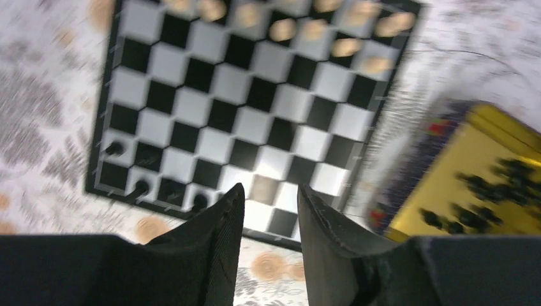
distance camera to the yellow tin at pixel <484, 139> - 30.2 centimetres
the spot at pixel <200, 174> depth from viewpoint - 29.2 centimetres
the spot at pixel <411, 29> vs the spot at pixel <353, 243> farther - The spot at pixel <411, 29>
sensor-to-spot at pixel <476, 141> distance - 30.3 centimetres
the spot at pixel <413, 97> camera depth - 29.3 centimetres
depth reading for the spot at pixel <506, 175> - 31.3 centimetres
range to the spot at pixel <119, 144> - 28.2 centimetres
